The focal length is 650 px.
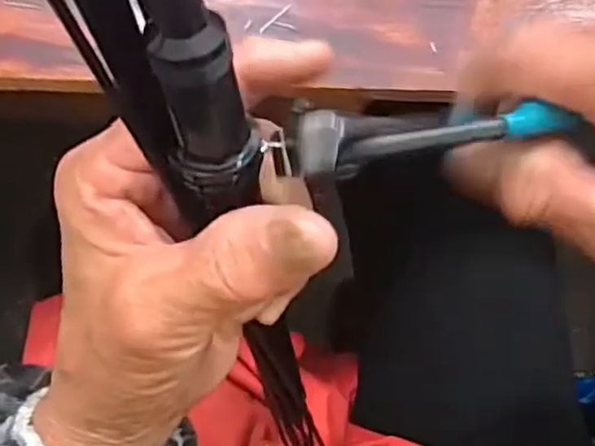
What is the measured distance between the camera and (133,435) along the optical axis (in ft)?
0.72

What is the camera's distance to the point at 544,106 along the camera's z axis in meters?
0.18

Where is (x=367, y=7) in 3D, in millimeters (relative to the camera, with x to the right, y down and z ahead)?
(36, -109, 329)

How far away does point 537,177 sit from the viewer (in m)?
0.19

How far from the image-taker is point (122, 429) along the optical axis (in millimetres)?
214

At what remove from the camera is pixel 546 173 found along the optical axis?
18.7cm

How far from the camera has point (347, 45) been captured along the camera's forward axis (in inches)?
12.78

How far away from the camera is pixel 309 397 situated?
55.9cm

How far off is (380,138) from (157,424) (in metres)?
0.12

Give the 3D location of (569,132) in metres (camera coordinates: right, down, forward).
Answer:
(0.081, -0.027, 0.185)

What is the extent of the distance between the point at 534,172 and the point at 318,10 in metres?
0.18

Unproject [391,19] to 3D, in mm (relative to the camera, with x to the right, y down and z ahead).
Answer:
(48, -103, 327)

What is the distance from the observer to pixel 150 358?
7.16 inches

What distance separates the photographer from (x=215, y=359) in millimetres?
230
